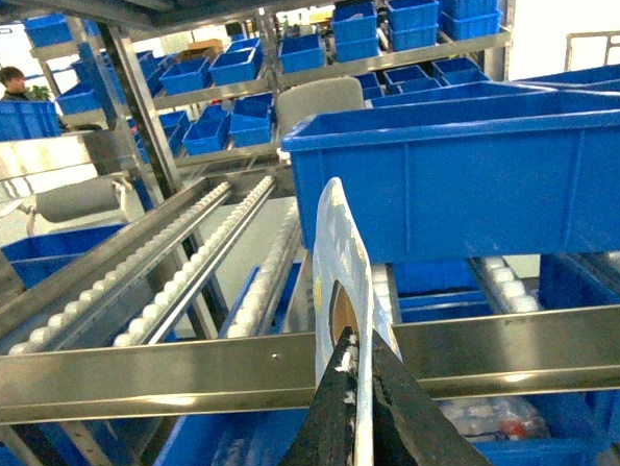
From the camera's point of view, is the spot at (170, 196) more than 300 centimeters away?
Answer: nope
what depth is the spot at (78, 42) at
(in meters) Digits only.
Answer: 1.090
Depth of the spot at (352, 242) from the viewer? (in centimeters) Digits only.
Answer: 10.5
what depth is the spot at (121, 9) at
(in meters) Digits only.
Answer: 0.977
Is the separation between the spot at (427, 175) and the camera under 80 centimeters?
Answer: yep
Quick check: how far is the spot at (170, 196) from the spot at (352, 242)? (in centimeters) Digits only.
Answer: 121.6
